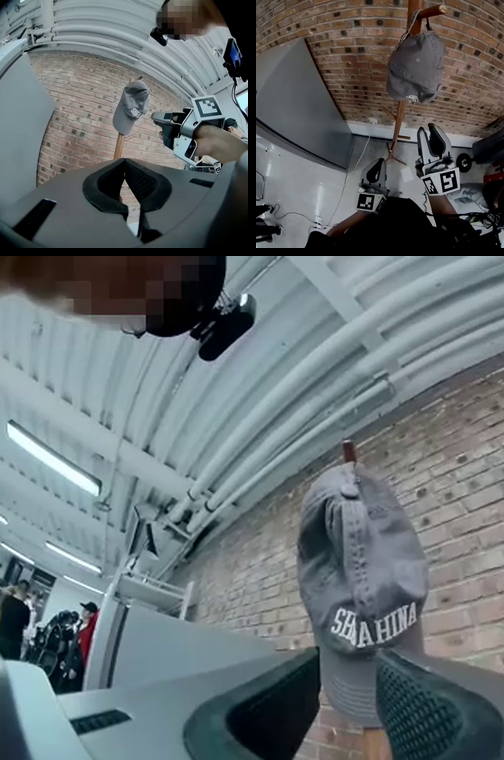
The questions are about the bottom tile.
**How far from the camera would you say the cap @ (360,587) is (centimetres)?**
I'd say 14.5 centimetres.

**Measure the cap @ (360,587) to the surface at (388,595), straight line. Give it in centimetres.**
About 2.3 centimetres apart.

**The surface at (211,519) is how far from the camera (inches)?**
Around 79.4 inches.

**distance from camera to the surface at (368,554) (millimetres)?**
148 millimetres.

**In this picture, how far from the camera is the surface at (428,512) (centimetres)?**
I'd say 51.6 centimetres.

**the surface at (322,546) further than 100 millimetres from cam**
Yes

